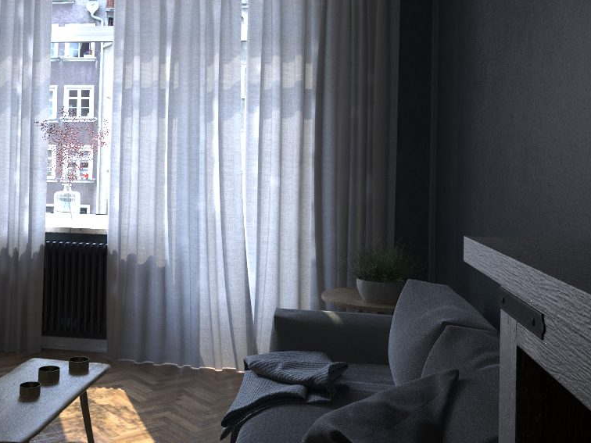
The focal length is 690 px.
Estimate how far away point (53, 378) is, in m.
2.29
